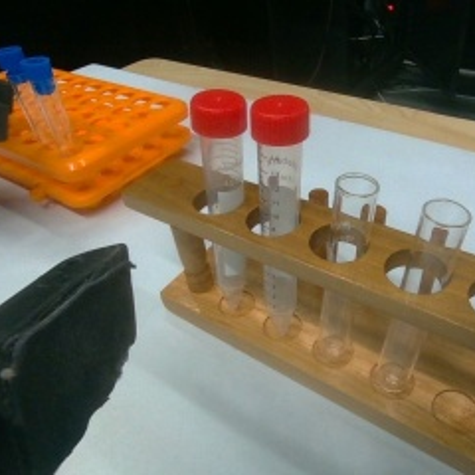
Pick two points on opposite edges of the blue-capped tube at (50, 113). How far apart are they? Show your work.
Physical size ≈ 6.4 cm
Endpoints: (34, 56), (61, 153)
Size in the image = √((61 - 34)² + (153 - 56)²) = 101 px
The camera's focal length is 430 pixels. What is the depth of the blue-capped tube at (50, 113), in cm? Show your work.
Depth = focal length · physical size / size in the image = 430 · 6.4 / 101 = 27.2 cm
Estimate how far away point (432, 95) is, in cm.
191.8
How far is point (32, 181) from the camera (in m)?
0.336
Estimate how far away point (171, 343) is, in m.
0.237
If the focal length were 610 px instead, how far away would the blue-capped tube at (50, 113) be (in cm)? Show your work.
Depth = focal length · physical size / size in the image = 610 · 6.4 / 101 = 38.7 cm
